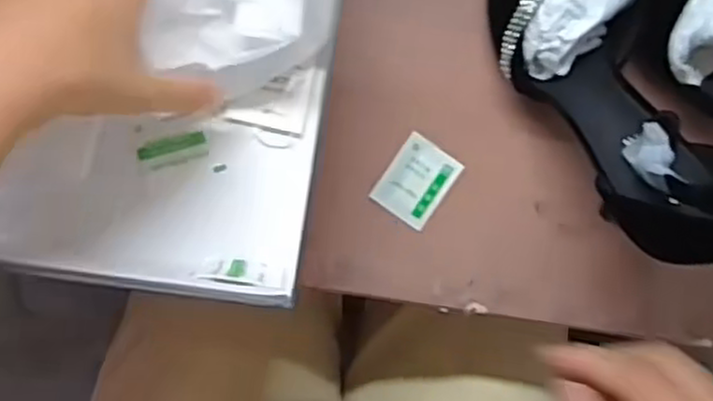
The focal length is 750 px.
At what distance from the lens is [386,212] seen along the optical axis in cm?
41.8

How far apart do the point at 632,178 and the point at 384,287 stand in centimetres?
14.7

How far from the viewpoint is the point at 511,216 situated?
42.7 cm

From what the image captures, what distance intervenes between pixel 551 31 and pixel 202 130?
0.627 ft

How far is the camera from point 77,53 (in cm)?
29.2

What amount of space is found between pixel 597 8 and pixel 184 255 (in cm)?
25.0

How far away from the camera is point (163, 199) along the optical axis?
1.326 feet

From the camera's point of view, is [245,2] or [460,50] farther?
[460,50]

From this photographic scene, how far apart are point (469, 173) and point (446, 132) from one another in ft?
0.087

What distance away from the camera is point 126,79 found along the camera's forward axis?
31.4 centimetres

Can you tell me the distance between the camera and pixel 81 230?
38.7 centimetres

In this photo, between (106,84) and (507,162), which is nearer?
(106,84)

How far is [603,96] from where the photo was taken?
38.4cm

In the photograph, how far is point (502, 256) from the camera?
1.406ft

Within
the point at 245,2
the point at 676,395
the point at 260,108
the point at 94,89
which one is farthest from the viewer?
the point at 260,108

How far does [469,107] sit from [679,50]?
0.371 ft

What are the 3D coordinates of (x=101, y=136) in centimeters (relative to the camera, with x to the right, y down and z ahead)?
(-13.4, -3.3, 39.4)

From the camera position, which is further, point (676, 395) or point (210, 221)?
point (210, 221)

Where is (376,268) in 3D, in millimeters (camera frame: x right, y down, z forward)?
(11, 38, 420)

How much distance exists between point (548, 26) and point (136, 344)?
33.6 cm

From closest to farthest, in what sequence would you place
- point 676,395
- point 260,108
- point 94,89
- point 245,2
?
point 676,395 → point 94,89 → point 245,2 → point 260,108

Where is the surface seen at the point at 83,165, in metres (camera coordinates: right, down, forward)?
(-0.142, -0.018, 0.389)

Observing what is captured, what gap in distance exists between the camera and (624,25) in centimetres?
40.1
